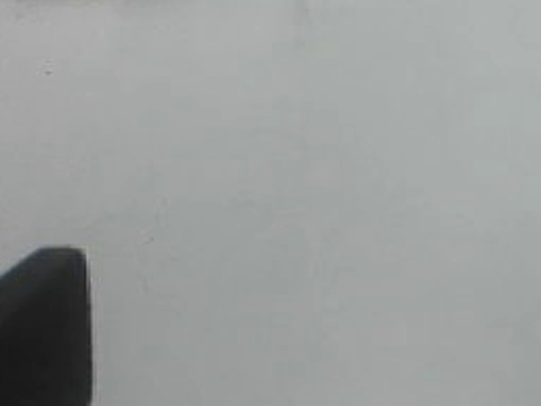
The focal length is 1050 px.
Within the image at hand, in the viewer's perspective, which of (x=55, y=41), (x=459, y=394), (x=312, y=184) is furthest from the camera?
(x=55, y=41)

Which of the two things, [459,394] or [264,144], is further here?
[264,144]

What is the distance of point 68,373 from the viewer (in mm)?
122

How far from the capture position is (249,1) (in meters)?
0.52

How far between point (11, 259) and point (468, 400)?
19.0 cm

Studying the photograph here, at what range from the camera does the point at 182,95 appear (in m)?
0.49

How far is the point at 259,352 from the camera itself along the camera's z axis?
0.41 m

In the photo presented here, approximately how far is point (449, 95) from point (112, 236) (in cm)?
15.6

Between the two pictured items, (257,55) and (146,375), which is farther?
(257,55)

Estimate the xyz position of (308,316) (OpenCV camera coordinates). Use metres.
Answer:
(0.015, 0.043, 0.411)

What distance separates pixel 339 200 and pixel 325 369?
0.07 metres

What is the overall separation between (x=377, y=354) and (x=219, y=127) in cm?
13.2

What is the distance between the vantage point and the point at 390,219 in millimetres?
431

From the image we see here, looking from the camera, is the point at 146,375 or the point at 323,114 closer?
the point at 146,375

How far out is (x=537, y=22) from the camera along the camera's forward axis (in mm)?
486

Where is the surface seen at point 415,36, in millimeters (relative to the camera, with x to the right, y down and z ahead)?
(68, -78, 490)

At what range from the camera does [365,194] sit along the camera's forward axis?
0.44 metres

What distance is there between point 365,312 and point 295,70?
131mm

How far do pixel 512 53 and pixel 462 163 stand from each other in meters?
0.07

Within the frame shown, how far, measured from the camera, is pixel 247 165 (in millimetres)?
458

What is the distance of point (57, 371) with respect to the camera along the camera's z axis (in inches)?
4.67

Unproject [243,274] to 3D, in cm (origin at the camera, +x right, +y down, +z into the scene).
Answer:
(-1.0, 2.8, 42.6)

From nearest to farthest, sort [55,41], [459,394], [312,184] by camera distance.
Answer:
[459,394] < [312,184] < [55,41]
